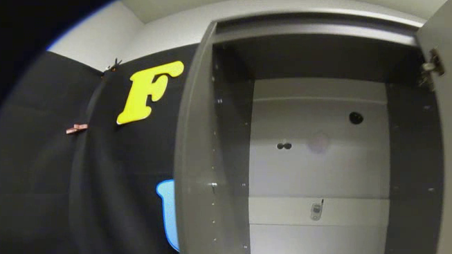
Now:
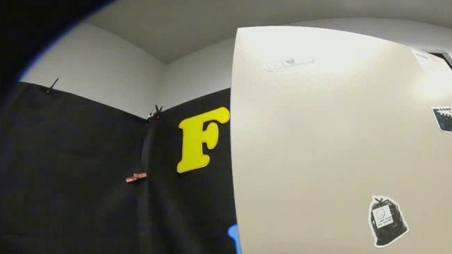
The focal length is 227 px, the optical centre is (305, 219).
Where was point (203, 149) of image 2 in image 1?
[147, 100]
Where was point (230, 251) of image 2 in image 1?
[156, 210]
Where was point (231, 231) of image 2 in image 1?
[160, 188]
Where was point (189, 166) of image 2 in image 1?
[129, 117]
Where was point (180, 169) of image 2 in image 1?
[120, 120]
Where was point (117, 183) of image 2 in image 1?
[57, 135]
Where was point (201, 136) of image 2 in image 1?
[148, 88]
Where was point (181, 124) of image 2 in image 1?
[133, 77]
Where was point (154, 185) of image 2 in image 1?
[92, 136]
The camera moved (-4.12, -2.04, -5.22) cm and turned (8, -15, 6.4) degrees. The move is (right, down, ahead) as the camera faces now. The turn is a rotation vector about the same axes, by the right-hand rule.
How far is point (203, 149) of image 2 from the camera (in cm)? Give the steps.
Same point in image 1: (147, 100)
Lens distortion: too large to triangulate
Depth ≈ 82.7 cm
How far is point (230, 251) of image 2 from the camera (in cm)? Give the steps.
Same point in image 1: (156, 210)
Lens distortion: too large to triangulate
Depth ≈ 78.7 cm
